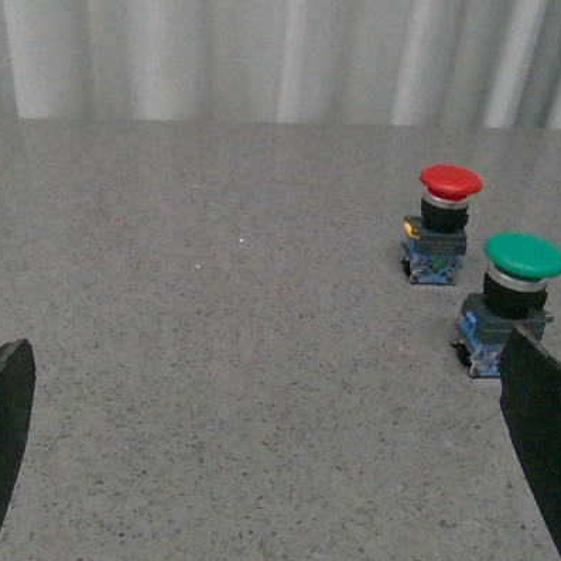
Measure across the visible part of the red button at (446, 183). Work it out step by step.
Actual span ≈ 3.4 cm
Endpoints: (424, 183), (481, 183)
Span in the image = 481 − 424 = 57 px
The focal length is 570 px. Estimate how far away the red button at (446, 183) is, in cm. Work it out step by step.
Depth = focal length × actual span ÷ span in the image = 570 × 3.4 ÷ 57 = 34.0 cm
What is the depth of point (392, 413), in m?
0.286
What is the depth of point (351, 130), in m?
0.666
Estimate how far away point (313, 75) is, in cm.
65.6
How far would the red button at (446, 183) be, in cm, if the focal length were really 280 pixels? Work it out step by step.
Depth = focal length × actual span ÷ span in the image = 280 × 3.4 ÷ 57 = 16.7 cm
